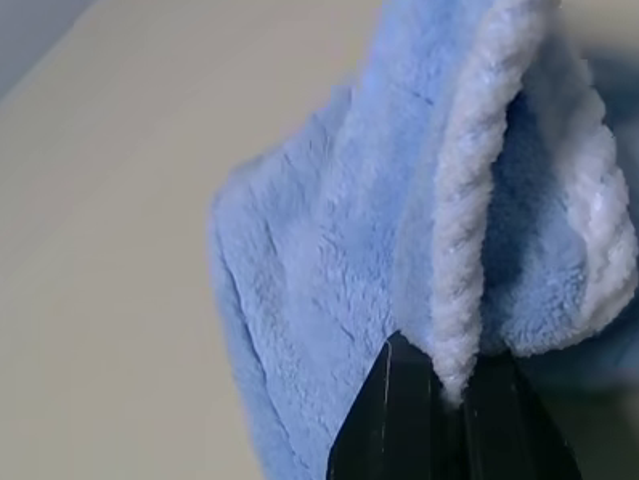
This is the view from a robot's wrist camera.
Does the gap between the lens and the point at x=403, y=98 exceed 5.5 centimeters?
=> Yes
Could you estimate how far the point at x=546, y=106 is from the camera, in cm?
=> Approximately 11.0 centimeters
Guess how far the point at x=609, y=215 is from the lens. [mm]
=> Approximately 101 millimeters
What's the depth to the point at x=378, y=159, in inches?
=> Approximately 5.1 inches
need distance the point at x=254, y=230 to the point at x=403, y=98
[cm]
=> Approximately 6.2 centimeters
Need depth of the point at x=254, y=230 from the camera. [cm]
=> Approximately 17.0 centimeters
